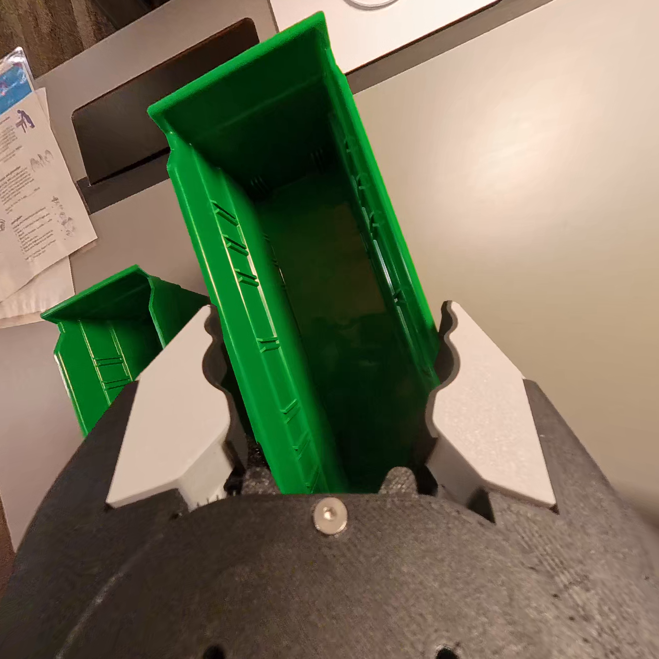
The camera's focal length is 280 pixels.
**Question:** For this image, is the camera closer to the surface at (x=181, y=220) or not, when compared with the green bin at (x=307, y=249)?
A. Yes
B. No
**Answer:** B. No

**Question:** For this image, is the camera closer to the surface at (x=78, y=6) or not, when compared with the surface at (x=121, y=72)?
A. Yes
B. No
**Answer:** B. No

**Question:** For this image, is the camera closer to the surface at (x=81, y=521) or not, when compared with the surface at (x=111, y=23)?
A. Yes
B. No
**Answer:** A. Yes

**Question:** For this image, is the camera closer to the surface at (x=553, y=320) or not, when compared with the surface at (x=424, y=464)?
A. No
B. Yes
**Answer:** A. No

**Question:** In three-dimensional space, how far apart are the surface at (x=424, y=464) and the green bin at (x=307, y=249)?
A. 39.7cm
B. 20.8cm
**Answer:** B. 20.8cm

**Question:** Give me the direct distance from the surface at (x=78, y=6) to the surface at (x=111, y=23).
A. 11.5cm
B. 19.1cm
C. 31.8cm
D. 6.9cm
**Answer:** C. 31.8cm

